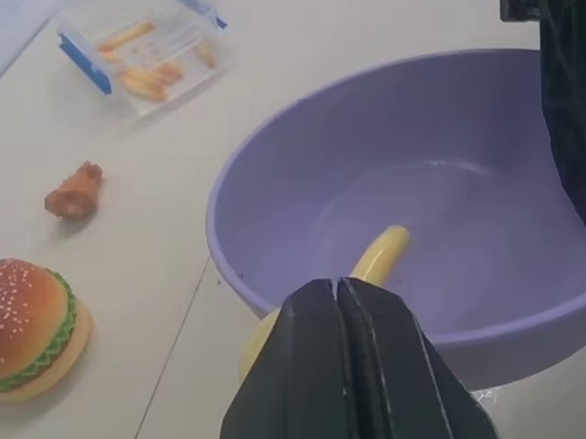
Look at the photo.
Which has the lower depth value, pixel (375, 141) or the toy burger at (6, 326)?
pixel (375, 141)
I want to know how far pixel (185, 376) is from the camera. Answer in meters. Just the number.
0.337
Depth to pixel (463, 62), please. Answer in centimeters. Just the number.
21.5
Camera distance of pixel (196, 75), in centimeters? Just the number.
55.1
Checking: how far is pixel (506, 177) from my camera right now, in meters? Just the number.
0.209
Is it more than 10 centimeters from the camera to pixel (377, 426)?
nope
